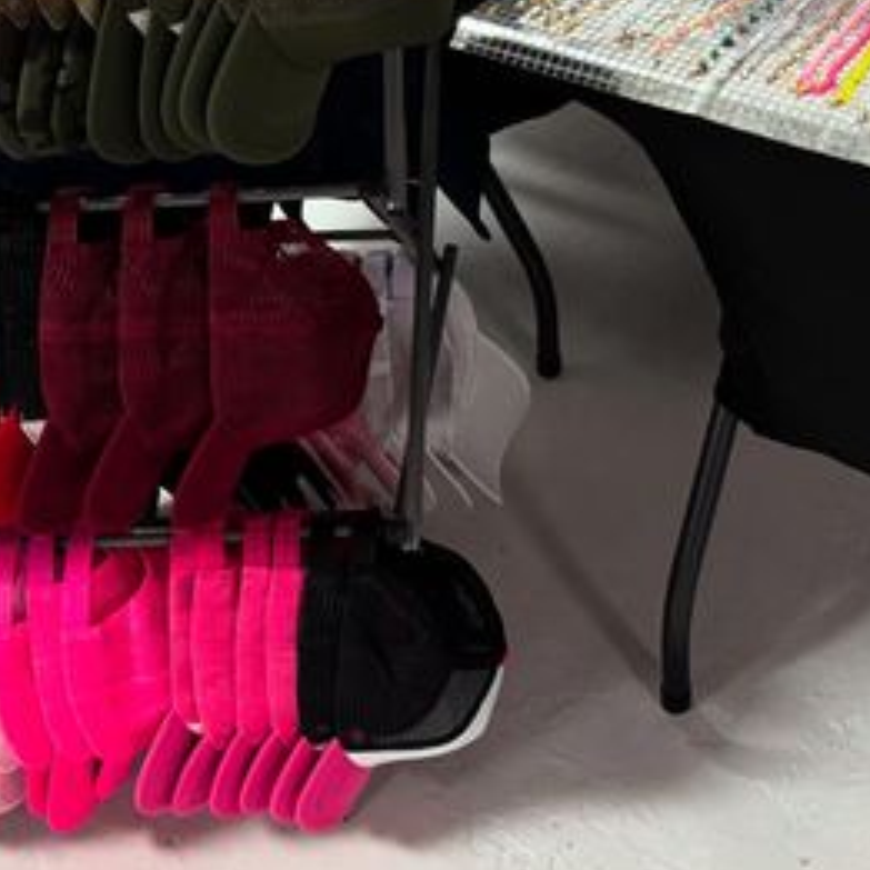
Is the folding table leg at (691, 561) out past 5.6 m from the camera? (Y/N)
N
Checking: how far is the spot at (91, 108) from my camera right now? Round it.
about 2.1 m
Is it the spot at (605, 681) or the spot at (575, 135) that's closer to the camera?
the spot at (605, 681)
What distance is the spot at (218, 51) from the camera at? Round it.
about 2.0 m
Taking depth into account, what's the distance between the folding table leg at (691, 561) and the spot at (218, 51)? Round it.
about 0.7 m
